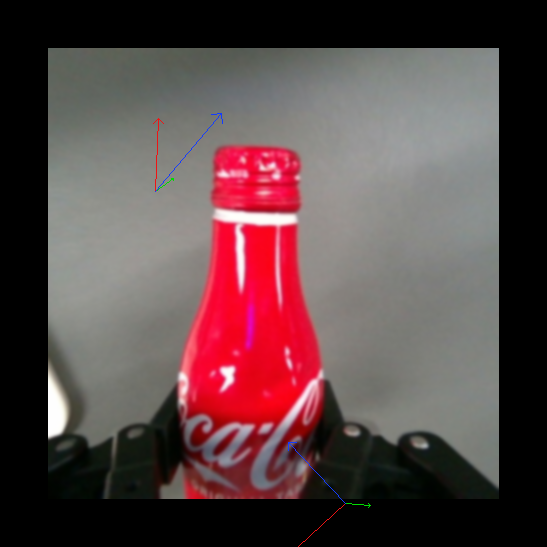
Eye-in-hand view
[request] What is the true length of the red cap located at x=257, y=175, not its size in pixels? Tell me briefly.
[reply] Estimated 2.6 cm.
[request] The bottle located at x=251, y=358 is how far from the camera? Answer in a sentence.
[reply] The depth is 10.5 cm.
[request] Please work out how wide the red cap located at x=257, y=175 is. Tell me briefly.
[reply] Best guess: 1.8 cm.
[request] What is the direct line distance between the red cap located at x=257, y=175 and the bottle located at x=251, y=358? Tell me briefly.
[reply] ~5.3 cm
